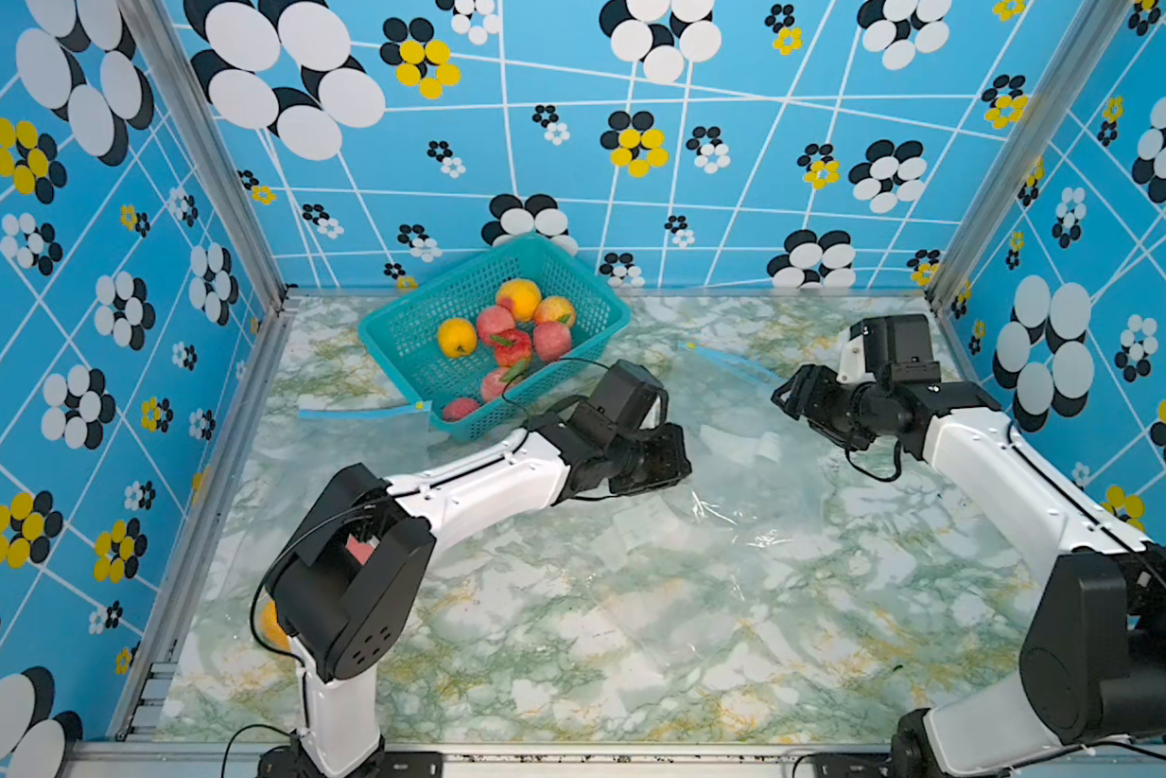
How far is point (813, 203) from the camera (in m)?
1.136
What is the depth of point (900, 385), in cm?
69.2
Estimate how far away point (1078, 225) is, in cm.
94.5
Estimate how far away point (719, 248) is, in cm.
120.9
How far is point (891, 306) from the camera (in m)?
1.206
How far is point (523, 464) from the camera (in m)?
0.606
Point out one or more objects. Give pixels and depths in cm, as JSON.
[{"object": "yellow round peach", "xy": [458, 336], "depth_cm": 110.2}]
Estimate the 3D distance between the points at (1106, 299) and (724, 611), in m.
0.643
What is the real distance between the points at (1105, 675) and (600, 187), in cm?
86.6
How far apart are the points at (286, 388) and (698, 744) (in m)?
0.775
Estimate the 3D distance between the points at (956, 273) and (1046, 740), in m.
0.875
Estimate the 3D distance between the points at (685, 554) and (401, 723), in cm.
40.0
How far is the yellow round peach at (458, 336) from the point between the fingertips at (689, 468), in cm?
43.3
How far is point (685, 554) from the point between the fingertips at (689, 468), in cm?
12.7
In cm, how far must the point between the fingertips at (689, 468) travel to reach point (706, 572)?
14.5
